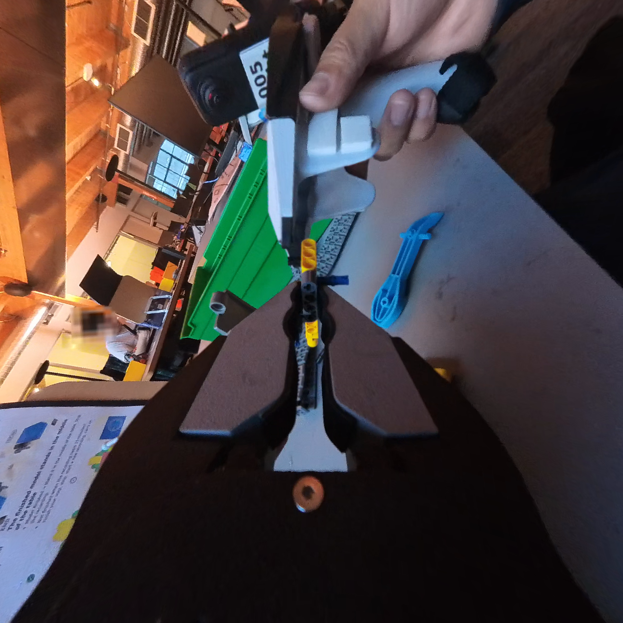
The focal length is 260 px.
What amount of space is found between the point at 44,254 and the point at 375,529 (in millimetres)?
7038

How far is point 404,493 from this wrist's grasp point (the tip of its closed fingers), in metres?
0.115

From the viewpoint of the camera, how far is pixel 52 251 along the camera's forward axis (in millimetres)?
4871

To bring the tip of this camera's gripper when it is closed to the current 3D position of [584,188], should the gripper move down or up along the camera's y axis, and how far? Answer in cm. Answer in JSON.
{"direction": "up", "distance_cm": 8.4}

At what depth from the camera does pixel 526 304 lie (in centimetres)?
13.4

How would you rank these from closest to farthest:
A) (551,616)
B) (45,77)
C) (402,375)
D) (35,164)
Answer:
(551,616)
(402,375)
(45,77)
(35,164)

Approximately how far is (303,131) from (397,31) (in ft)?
0.251

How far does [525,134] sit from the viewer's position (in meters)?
0.860

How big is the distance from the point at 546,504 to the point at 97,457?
1.522 ft

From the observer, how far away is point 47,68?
2.868 meters

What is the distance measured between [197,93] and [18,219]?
6.223 m

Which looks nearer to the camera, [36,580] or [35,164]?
[36,580]

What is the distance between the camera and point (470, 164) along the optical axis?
0.191 m

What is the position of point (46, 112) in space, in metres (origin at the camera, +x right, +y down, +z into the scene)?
(-3.230, -2.424, 3.183)

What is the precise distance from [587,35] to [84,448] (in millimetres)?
1607

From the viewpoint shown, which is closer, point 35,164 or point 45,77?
point 45,77

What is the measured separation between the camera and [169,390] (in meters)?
0.075

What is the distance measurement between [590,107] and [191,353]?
2.552m

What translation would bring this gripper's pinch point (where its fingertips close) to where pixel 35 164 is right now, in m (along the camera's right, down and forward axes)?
(-3.815, -2.017, 3.457)

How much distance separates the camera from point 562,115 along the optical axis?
42.4cm

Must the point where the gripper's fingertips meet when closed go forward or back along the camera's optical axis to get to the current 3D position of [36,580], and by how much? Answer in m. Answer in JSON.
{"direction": "forward", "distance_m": 0.120}

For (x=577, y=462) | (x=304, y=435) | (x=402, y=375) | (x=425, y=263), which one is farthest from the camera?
(x=304, y=435)

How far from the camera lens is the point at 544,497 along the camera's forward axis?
0.352ft

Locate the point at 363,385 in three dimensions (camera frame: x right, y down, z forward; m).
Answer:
(0.015, 0.022, 0.077)

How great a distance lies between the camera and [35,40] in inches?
105.25

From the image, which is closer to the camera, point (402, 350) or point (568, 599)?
point (568, 599)

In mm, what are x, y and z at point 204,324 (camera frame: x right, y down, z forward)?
(-162, 20, 396)
